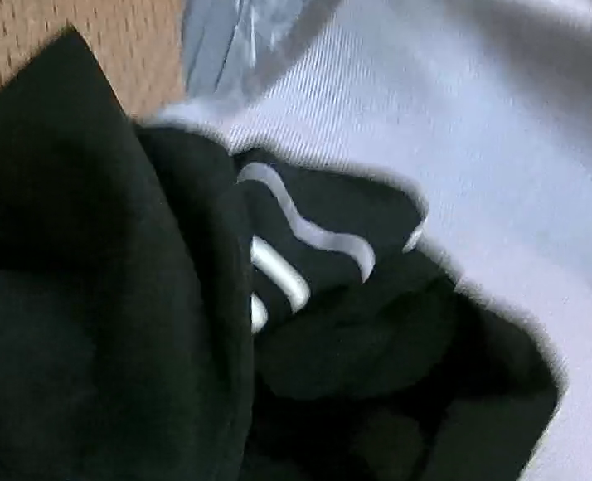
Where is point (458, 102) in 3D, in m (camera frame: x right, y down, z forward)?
(0.139, -0.120, 0.517)

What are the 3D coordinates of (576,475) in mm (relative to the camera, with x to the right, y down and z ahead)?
(122, 90, 236)

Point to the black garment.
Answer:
[87,318]

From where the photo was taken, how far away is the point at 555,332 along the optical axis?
308mm

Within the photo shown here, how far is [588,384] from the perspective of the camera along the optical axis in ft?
0.917

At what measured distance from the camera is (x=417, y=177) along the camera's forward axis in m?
0.454

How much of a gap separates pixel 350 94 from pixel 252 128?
9.5 centimetres

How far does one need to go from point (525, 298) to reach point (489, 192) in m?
0.121

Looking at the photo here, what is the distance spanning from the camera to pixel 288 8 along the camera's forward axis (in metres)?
0.574

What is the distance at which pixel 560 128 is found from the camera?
440 millimetres

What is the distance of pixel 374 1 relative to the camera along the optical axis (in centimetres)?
52.5

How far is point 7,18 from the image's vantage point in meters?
0.343

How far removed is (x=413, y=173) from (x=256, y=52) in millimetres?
212

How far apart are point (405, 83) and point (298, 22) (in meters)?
0.111

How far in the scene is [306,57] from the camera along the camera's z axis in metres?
0.540
